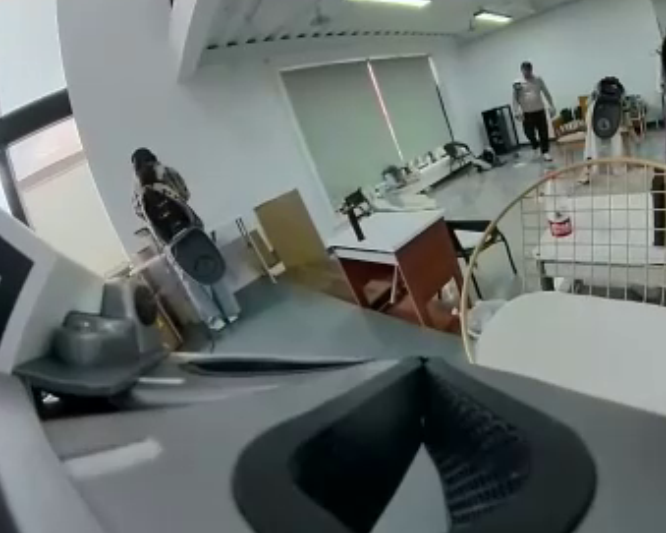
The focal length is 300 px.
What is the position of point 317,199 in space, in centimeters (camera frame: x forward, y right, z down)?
(376.7, -21.7, -83.6)

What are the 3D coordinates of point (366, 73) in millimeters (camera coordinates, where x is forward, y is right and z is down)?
(3896, 367, -2876)

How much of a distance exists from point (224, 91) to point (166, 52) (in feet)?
2.532

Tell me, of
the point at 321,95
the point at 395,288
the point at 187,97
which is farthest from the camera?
the point at 321,95

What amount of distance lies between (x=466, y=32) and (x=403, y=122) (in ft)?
7.567

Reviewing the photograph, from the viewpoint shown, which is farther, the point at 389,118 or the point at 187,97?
the point at 389,118

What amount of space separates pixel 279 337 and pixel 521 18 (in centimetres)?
576.0

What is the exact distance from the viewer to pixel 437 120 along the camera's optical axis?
15.528ft

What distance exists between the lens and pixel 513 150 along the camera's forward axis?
181.17 inches

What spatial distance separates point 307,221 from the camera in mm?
3596

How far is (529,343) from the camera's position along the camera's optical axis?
46.2 cm

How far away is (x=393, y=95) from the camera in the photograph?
418.9 centimetres

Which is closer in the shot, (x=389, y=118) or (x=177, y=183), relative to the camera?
(x=177, y=183)

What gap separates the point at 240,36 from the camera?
2.734 metres

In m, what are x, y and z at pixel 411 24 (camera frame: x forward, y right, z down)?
(3.516, 0.991, -3.681)

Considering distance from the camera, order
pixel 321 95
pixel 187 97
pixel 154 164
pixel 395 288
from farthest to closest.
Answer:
pixel 321 95
pixel 187 97
pixel 154 164
pixel 395 288

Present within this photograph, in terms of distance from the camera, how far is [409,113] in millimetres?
4390

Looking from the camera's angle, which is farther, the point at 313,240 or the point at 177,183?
the point at 313,240

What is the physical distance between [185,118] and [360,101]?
93.31 inches

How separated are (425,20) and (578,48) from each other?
2563mm

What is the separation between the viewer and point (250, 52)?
120.50 inches

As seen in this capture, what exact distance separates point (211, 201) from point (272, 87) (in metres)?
1.528

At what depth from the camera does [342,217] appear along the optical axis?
3970 millimetres
